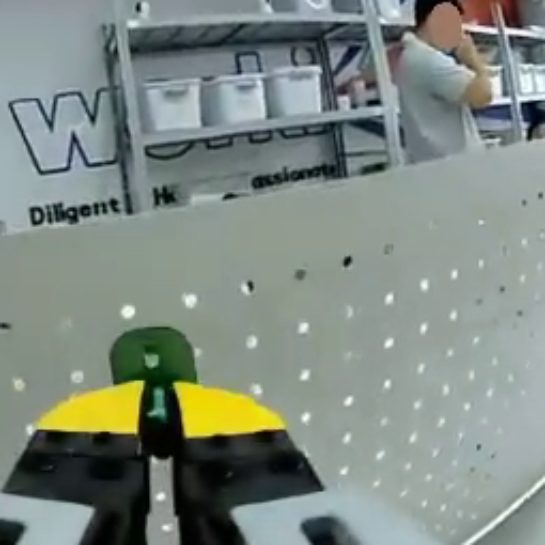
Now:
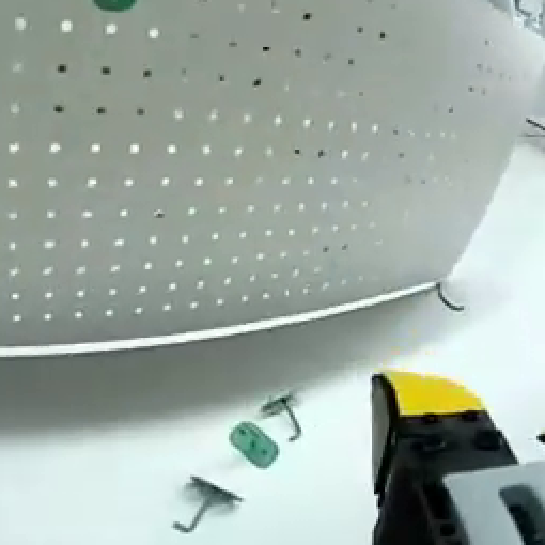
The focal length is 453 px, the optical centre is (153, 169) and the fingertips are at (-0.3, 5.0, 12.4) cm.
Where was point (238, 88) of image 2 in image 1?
[328, 376]
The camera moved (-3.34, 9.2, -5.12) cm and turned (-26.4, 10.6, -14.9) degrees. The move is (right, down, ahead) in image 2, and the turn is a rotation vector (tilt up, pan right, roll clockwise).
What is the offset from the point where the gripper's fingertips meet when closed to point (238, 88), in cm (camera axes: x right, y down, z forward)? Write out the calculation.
In image 1: (328, 376)
Lens distortion: too large to triangulate
Depth by eye ≈ 29.4 cm
Right of the camera ≈ 5.6 cm
Down from the camera ≈ -5.4 cm
From the fingertips = (right, down, depth) - fingertips = (5.6, -5.4, 29.4) - (-0.3, 5.0, 12.4) = (5.9, -10.4, 17.0) cm
Would closing now pinch that exact spot? no
